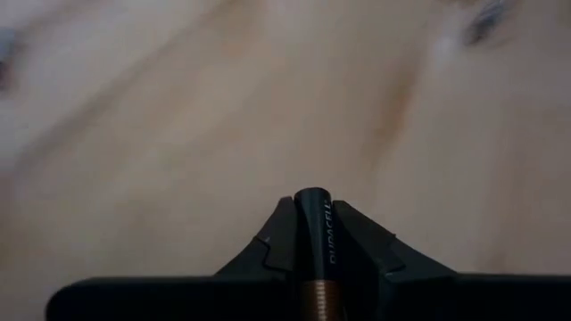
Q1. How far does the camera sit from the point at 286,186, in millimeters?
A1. Around 116 mm.

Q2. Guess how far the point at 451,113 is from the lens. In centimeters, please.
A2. About 14.2 cm.

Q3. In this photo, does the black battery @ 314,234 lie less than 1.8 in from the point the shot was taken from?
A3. No.

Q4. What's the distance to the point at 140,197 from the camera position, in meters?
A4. Maybe 0.111 m.

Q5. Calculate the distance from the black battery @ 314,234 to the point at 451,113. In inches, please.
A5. Just about 4.0 in.

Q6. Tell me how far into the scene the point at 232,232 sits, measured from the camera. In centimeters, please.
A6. It's about 10.5 cm away.

